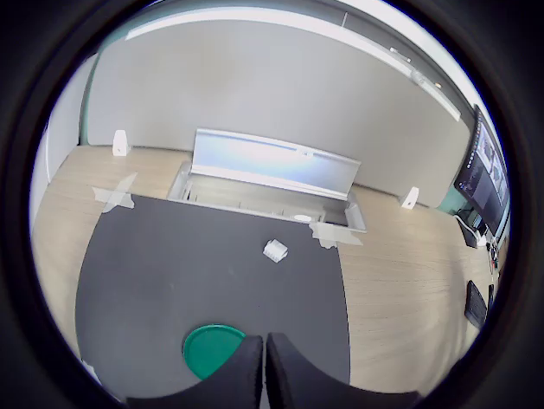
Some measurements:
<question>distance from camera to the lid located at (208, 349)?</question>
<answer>Approximately 8.2 inches.</answer>
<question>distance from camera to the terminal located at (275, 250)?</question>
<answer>Approximately 12.9 inches.</answer>
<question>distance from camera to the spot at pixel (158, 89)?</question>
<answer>Approximately 13.3 inches.</answer>
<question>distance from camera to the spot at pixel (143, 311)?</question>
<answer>Approximately 8.5 inches.</answer>
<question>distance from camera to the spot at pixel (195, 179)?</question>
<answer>Approximately 16.8 inches.</answer>
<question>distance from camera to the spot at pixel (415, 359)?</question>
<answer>Approximately 8.7 inches.</answer>
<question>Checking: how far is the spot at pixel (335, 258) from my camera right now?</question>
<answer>Approximately 13.9 inches.</answer>
